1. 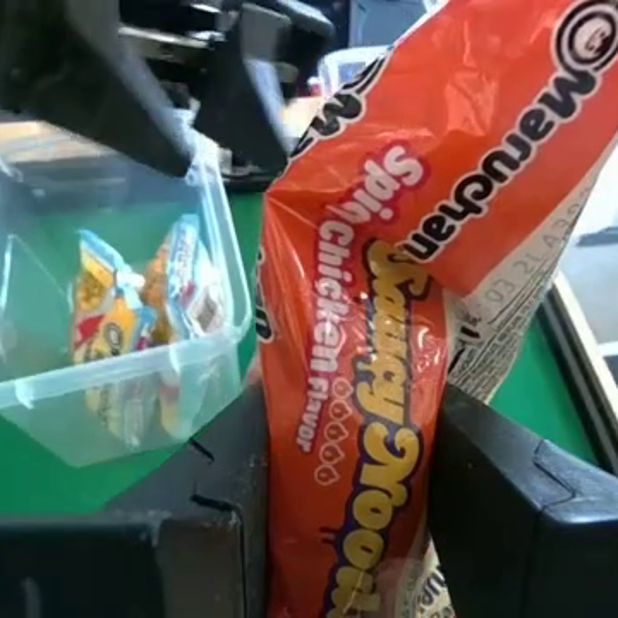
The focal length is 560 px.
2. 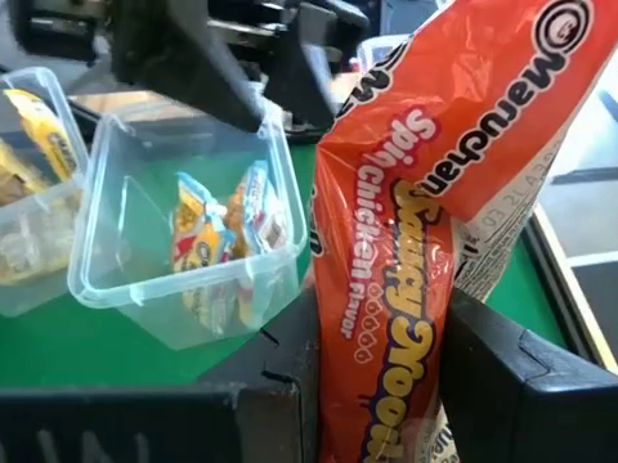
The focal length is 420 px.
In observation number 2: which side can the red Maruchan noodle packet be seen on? right
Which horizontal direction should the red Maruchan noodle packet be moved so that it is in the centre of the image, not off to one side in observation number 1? left
